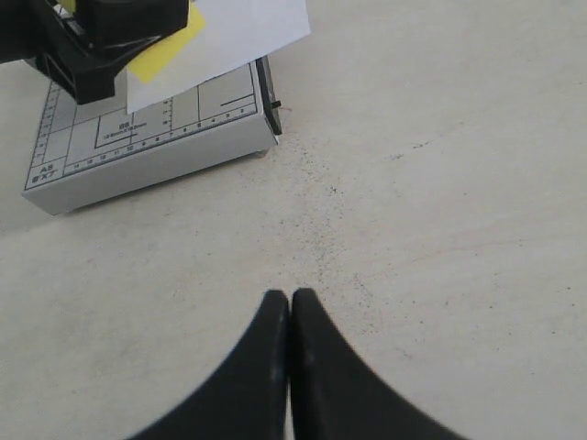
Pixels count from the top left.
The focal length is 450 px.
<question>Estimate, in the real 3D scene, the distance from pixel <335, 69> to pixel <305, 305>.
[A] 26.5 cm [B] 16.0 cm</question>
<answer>[A]</answer>
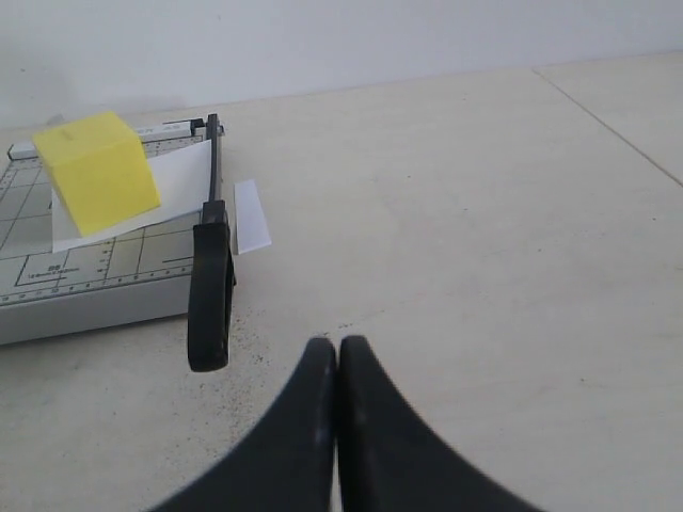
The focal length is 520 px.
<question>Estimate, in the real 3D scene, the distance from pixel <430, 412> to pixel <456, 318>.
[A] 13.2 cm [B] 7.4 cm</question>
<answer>[B]</answer>
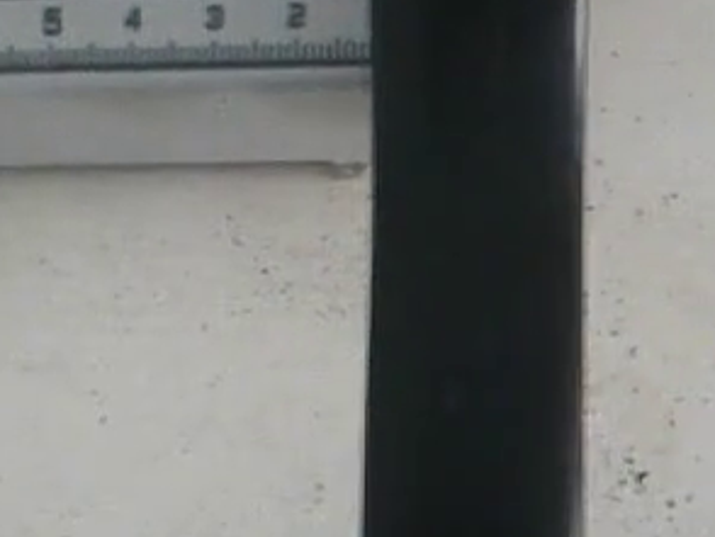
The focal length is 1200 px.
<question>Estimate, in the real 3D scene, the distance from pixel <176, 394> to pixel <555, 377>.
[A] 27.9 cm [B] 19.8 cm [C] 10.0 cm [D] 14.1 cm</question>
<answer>[C]</answer>
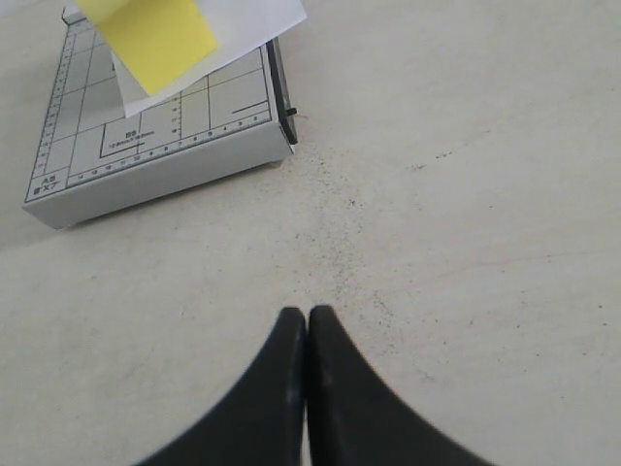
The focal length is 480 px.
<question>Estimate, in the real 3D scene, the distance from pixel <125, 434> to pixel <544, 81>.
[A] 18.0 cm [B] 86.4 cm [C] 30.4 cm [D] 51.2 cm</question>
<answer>[C]</answer>
